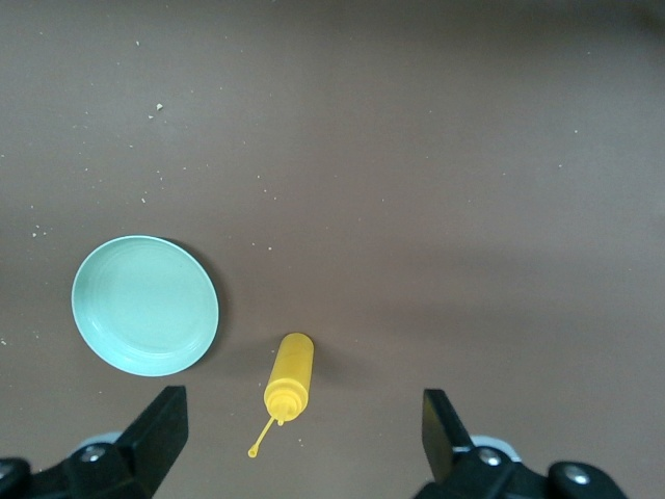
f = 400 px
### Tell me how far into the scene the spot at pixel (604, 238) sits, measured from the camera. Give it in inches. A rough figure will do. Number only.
21

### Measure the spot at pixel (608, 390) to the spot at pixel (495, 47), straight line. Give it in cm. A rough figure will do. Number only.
50

